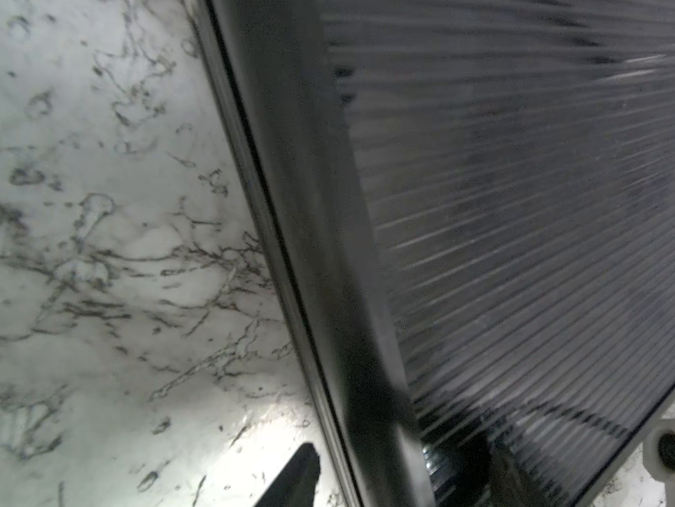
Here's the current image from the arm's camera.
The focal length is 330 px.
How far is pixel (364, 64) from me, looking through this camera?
69 millimeters
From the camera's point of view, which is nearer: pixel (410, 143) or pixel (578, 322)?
pixel (410, 143)
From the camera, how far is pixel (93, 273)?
102 millimeters
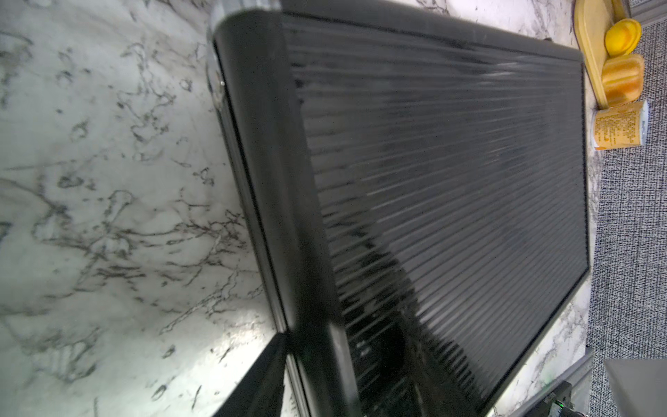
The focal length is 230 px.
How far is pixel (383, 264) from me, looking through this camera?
82 millimeters
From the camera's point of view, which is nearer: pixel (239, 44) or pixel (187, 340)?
pixel (239, 44)
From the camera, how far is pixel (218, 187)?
104 millimeters
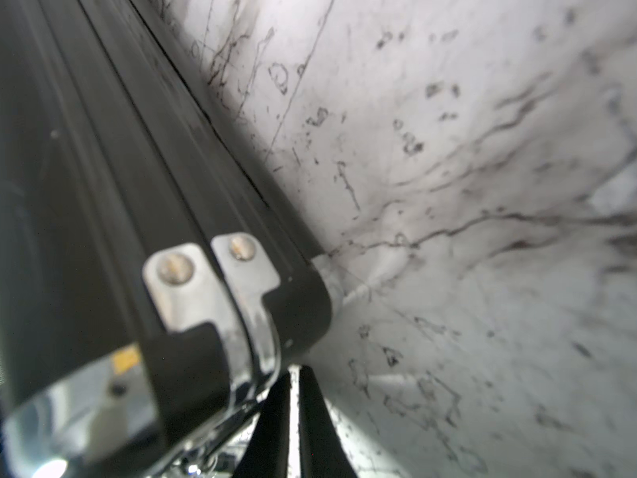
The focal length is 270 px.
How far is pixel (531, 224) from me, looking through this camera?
53 millimeters
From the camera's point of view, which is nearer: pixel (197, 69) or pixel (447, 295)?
pixel (447, 295)
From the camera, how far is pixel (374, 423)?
87 millimeters
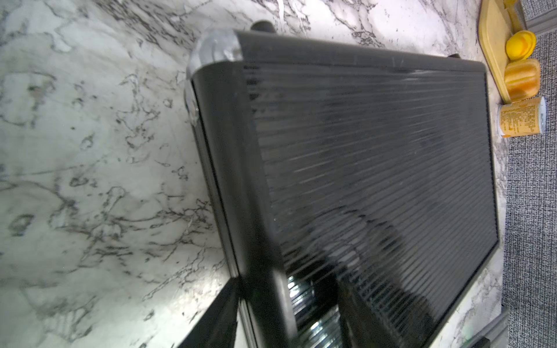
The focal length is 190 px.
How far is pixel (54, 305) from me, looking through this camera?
84 millimeters
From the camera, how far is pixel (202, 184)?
111 millimeters
